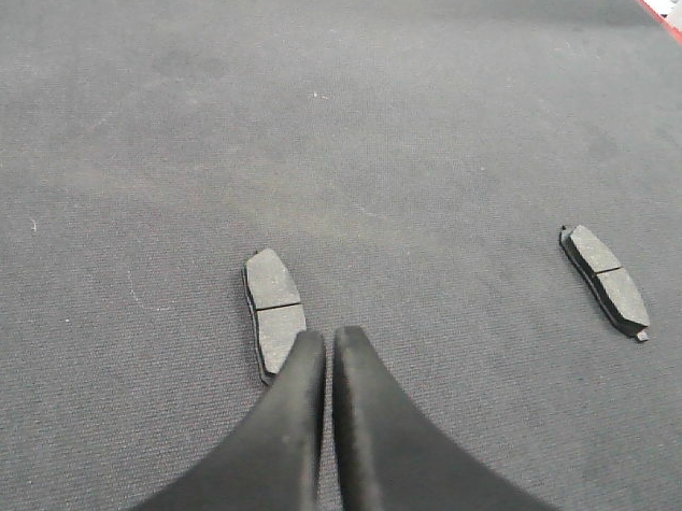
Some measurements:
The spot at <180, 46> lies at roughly 51.3 centimetres from the camera.
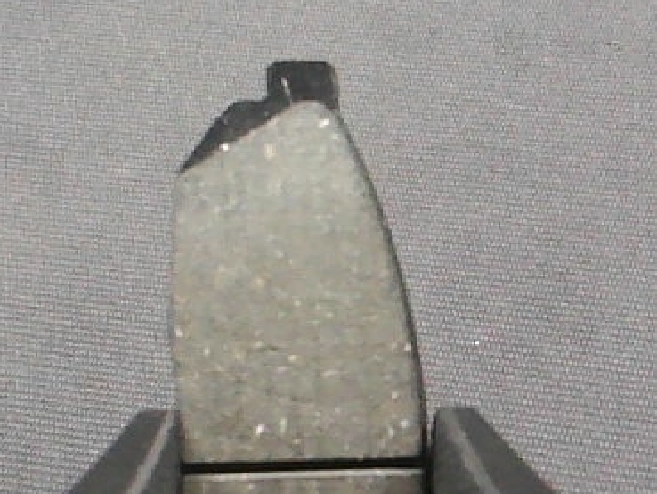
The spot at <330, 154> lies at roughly 11.3 centimetres from the camera.
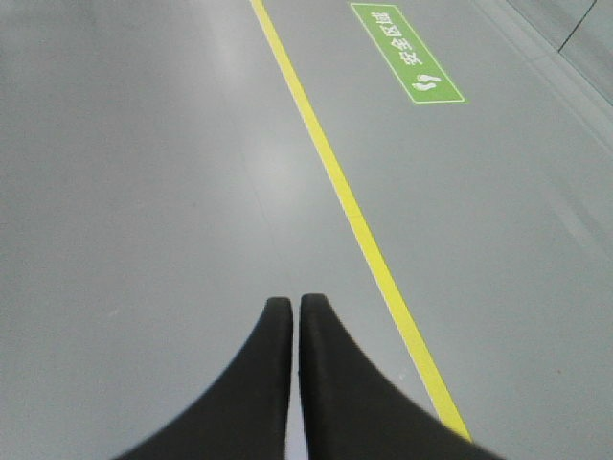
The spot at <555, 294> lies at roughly 145.5 centimetres from the camera.
